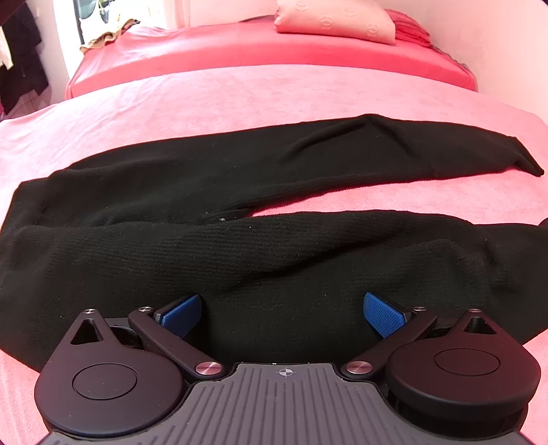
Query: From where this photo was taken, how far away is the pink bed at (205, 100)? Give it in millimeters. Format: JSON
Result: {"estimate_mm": 351}
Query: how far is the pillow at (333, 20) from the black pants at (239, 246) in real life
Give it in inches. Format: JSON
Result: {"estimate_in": 41}
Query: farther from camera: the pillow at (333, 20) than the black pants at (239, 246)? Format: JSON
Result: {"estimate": true}
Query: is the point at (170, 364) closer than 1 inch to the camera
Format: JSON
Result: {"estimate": false}
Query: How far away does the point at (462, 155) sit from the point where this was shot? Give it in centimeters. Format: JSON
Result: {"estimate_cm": 26}
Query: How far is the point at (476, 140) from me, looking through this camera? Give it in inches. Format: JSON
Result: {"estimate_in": 11}
